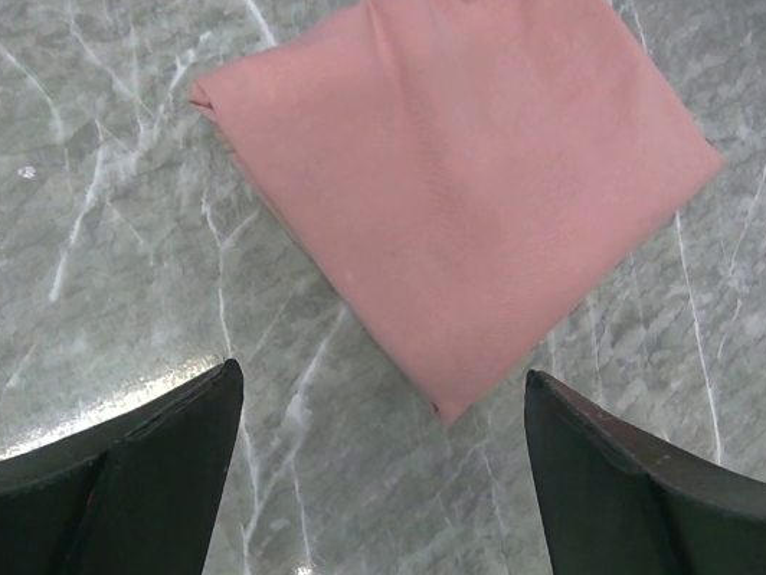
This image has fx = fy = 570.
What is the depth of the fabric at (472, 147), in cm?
32.4
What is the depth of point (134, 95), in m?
0.297
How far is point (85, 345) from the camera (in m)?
0.271
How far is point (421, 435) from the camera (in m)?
0.304
